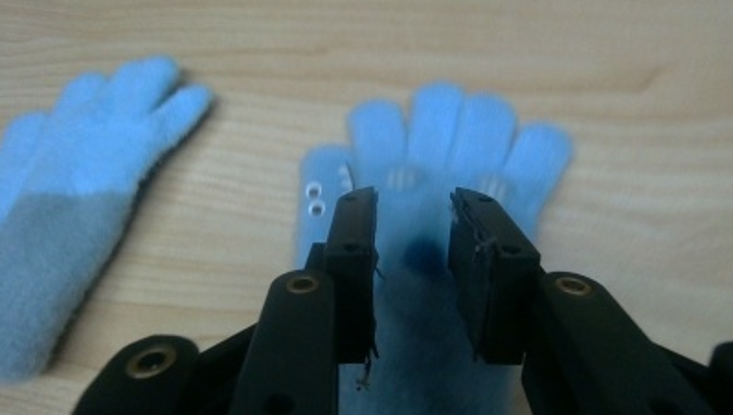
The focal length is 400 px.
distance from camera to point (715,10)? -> Close to 6.2 inches.
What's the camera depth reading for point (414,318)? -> Estimated at 3.8 inches.
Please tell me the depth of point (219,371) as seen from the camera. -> About 2.6 inches from the camera.
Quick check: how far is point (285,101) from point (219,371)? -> roughly 4.8 inches
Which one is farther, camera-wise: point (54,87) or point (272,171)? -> I'd go with point (54,87).
